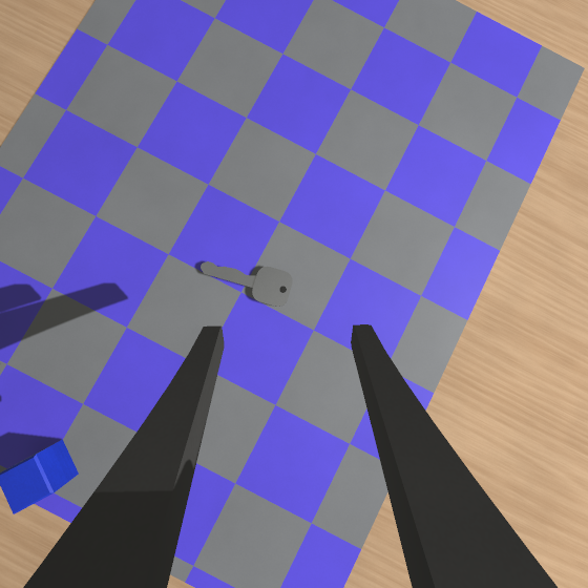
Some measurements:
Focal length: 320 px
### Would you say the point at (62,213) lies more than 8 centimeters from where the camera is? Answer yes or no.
yes

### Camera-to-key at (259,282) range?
about 18.3 centimeters

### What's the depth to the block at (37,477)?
about 15.3 centimeters

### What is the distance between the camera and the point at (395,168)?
about 19.5 centimeters

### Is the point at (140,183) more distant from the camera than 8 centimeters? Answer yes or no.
yes

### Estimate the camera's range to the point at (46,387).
about 17.7 centimeters

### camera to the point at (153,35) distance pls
about 19.5 centimeters

